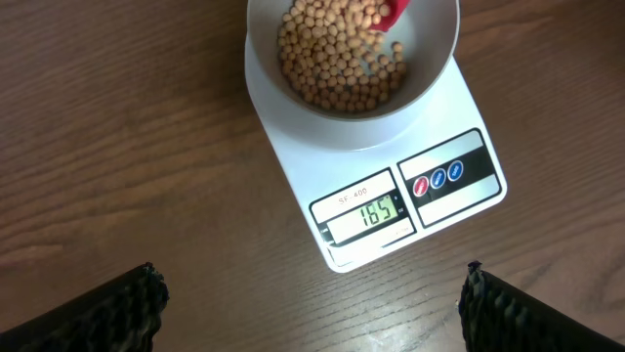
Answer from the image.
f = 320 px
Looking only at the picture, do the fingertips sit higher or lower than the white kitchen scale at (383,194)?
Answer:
Lower.
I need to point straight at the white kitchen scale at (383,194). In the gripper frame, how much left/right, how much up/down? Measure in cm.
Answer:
5 cm to the right / 5 cm down.
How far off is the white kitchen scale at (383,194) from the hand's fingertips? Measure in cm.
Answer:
16 cm.
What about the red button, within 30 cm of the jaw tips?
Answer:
Yes.
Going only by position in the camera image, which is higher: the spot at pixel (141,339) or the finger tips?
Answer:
The finger tips.
